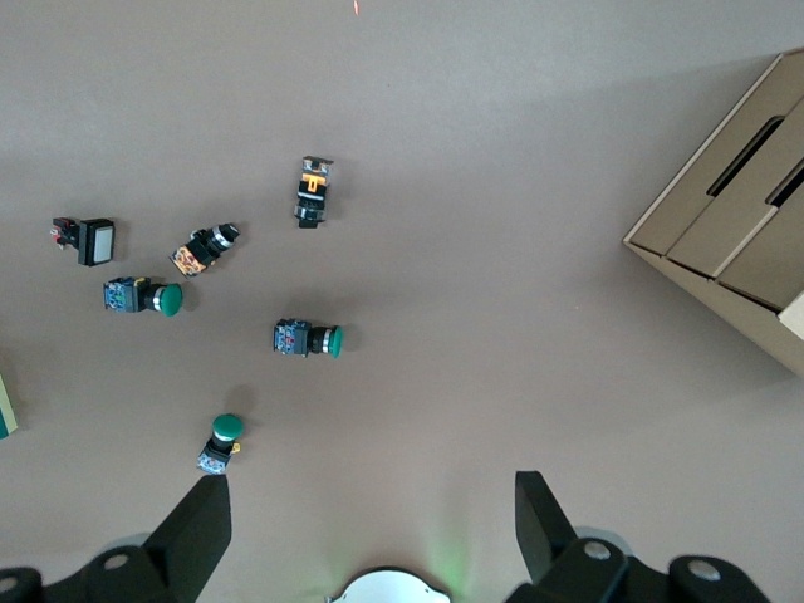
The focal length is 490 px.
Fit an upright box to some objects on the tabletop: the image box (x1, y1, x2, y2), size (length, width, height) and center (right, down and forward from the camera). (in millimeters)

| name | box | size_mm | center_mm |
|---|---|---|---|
| black white plastic object | [50, 217, 116, 266] | [64, 49, 32] | [-361, -72, 547] |
| small bottle teal cap | [160, 284, 183, 317] | [33, 14, 33] | [-268, -4, 569] |
| small bottle teal cap | [212, 413, 244, 441] | [35, 19, 32] | [-220, 159, 625] |

